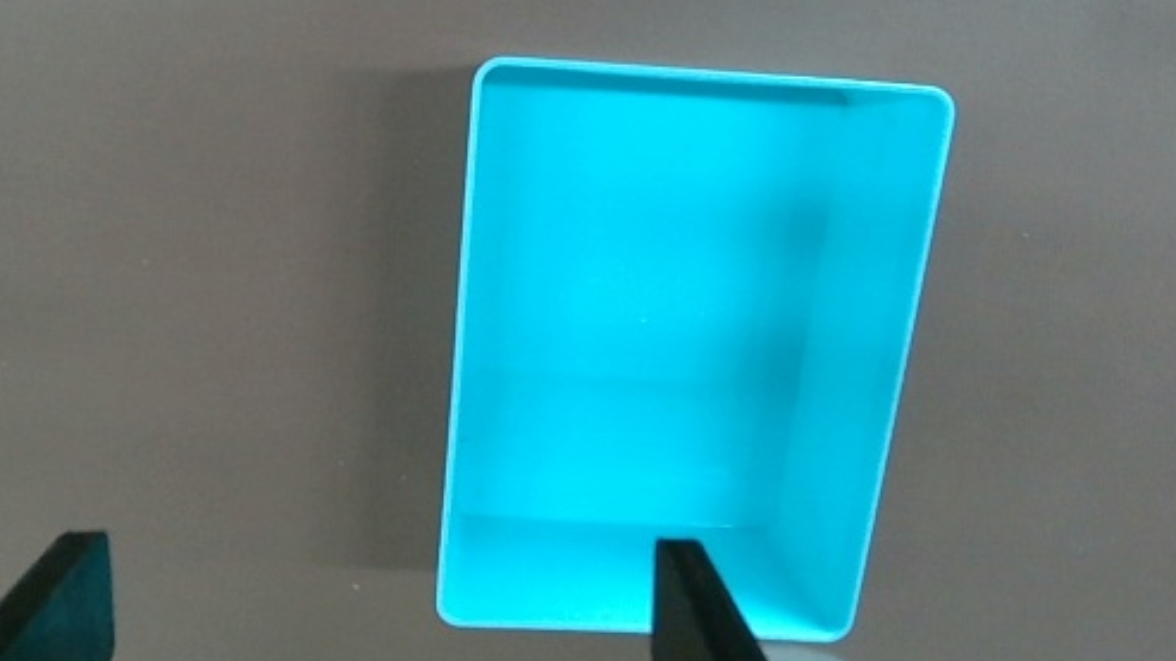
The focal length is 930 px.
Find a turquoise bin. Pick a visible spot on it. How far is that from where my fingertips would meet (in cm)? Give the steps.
Where the fingertips would meet: at (391, 559), depth: about 16.4 cm
Turquoise bin: at (697, 244), depth: about 57.3 cm
Ahead = object depth - fingertip depth = 57.3 - 16.4 = 40.9 cm
Right of the fingertips: about 16.3 cm
Down from the fingertips: about -4.7 cm
Straight-line distance = sqrt(ahead^2 + right^2 + down^2) = sqrt(40.9^2 + 16.3^2 + (-4.7)^2) = 44.3 cm
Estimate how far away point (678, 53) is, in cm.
54.6
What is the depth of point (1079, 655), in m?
0.643
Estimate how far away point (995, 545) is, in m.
0.623
